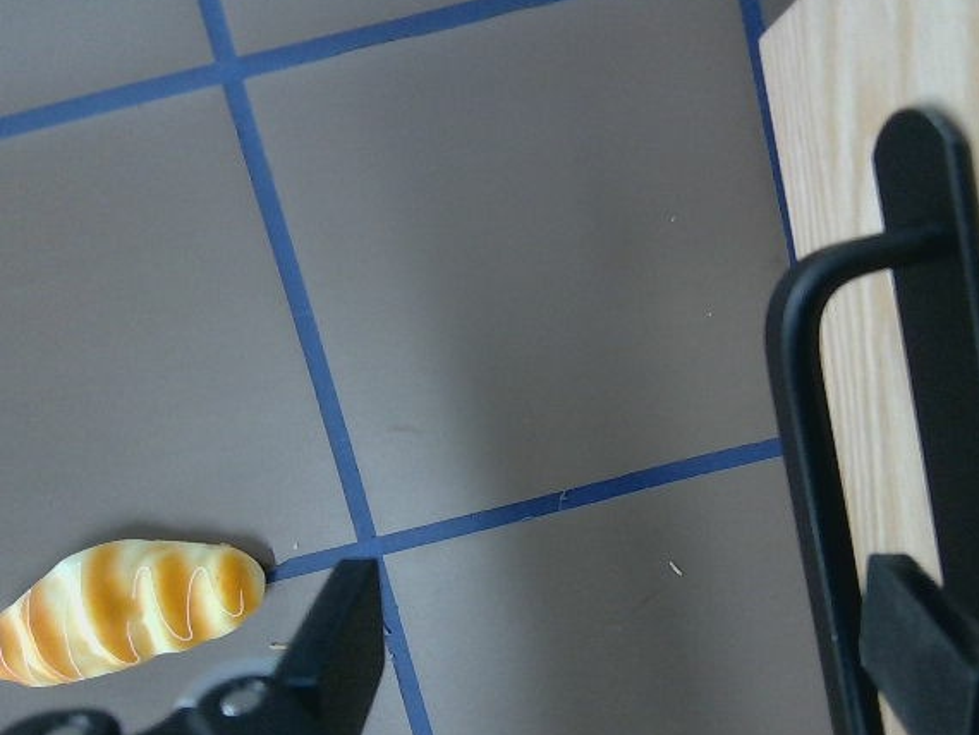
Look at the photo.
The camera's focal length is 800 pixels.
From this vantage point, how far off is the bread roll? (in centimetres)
35.8 centimetres
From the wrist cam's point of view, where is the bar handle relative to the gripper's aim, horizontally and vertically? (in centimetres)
3.6 centimetres right / 1.7 centimetres up
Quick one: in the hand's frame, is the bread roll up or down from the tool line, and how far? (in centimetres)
10.1 centimetres down
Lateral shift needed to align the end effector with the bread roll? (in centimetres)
21.3 centimetres left
